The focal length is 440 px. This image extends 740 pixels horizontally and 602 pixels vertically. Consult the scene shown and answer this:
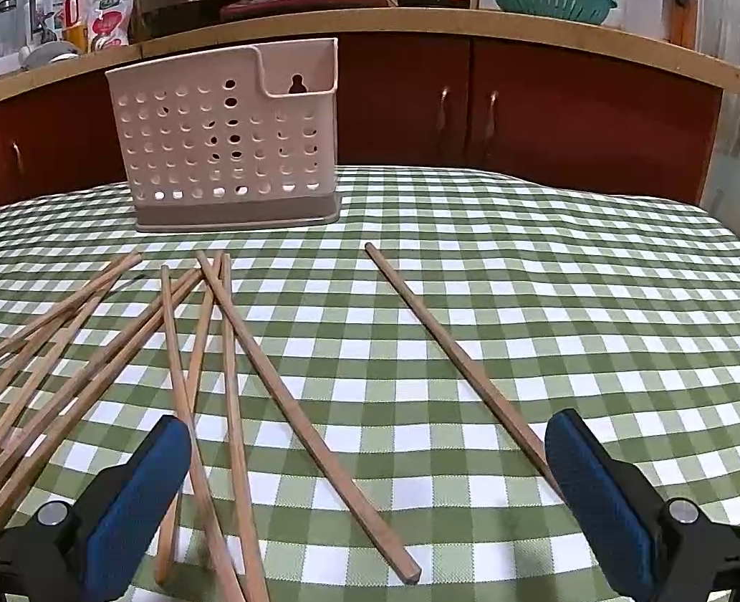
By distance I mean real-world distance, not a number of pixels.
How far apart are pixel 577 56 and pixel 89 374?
64.6cm

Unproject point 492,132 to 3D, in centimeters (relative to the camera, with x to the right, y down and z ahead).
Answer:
(18.4, -25.2, 60.6)

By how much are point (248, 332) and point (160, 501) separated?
142 millimetres

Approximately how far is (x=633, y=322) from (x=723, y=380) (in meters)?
0.072

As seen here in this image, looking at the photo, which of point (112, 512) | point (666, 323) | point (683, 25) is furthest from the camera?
point (683, 25)

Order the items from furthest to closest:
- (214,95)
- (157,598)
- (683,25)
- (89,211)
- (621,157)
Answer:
(683,25), (621,157), (89,211), (214,95), (157,598)

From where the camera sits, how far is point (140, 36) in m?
0.971

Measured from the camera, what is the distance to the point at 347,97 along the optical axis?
2.208ft

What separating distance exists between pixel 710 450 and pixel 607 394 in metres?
0.065

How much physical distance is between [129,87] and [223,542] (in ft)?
1.064

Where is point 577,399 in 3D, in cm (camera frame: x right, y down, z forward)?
(10.0, 4.8, 19.2)

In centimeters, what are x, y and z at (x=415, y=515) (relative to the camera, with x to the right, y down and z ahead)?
(1.7, 7.8, 14.6)

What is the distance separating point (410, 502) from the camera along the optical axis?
151 millimetres

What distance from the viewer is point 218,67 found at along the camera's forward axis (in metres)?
0.272

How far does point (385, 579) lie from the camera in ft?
0.416

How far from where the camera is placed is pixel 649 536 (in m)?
0.061

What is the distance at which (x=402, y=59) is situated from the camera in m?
0.601

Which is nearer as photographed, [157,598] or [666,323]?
[157,598]

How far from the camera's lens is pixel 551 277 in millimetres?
283

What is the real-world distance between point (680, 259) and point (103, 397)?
433 mm

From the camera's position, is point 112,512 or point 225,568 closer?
point 112,512

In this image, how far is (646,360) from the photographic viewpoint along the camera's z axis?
21.1 cm
